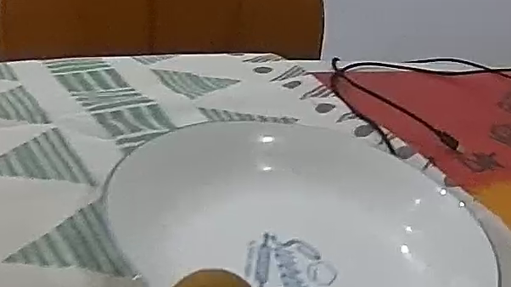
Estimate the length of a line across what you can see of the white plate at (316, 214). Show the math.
Actual span ≈ 20.6 cm
Opposite edges: (111, 177), (498, 274)
Apparent span = sqrt((498 - 111)^2 + (274 - 177)^2) = 399 px
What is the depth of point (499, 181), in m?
0.49
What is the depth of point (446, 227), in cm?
34.5
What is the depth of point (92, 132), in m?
0.43
